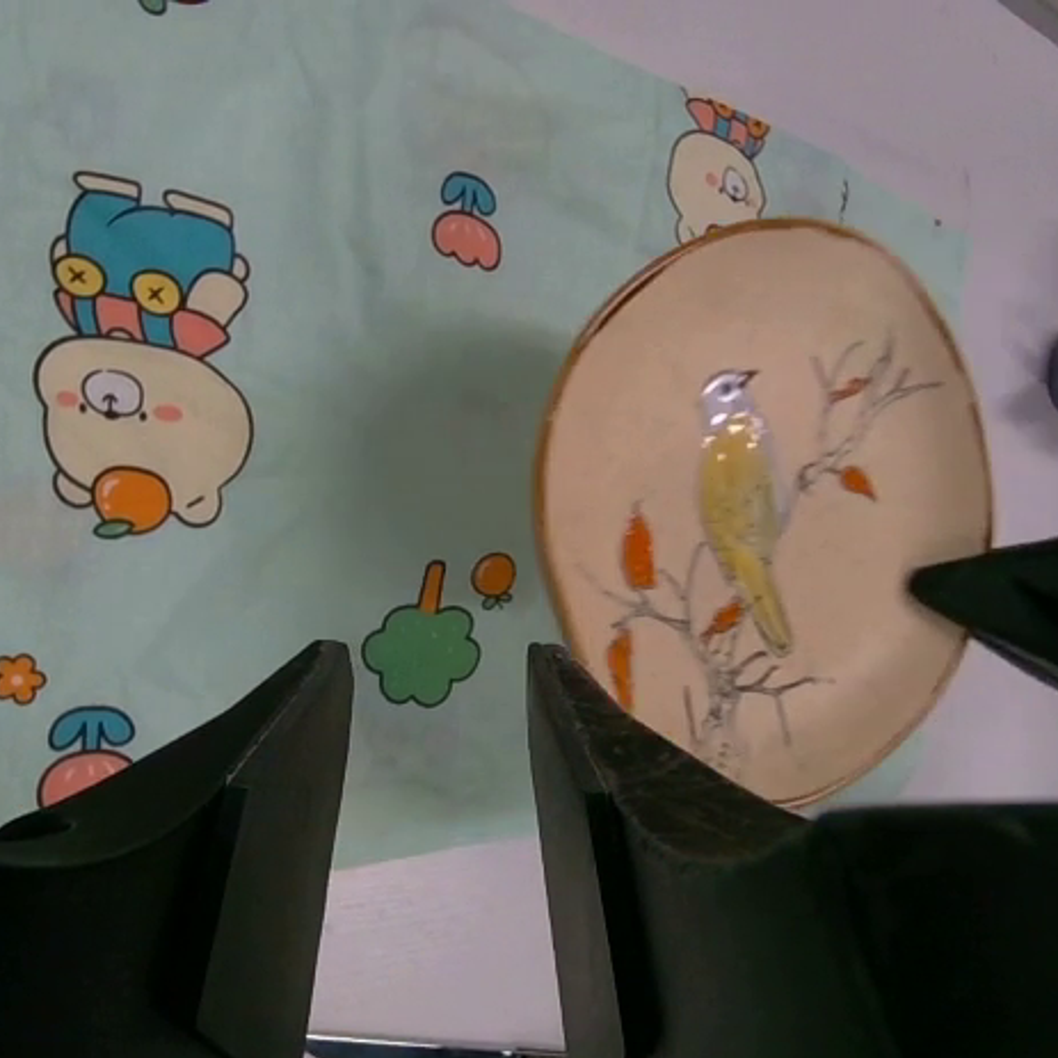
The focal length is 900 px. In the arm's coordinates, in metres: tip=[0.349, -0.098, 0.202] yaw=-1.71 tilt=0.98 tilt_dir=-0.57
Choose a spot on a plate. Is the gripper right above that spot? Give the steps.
Plate: at (764, 446)
Spot straight below the gripper: (161, 595)
Error right in the image ≈ 0.164 m
Error up in the image ≈ 0.048 m
Image right, in the arm's axes = (cos(yaw), sin(yaw)) = (cos(-1.71), sin(-1.71)) = (-0.139, -0.990)
Image up, in the arm's axes = (-sin(yaw), cos(yaw)) = (0.990, -0.139)
Move = error right × image right + error up × image up = 0.164 × (-0.139, -0.990) + 0.048 × (0.990, -0.139) = (0.025, -0.169) m
Goal = tip + move = (0.349, -0.098) + (0.025, -0.169) = (0.374, -0.267) m
Distance to move = √(0.025² + (-0.169)²) = 0.171 m
Lined up (within 0.02 m)? 0.171 ≥ 0.02, so no
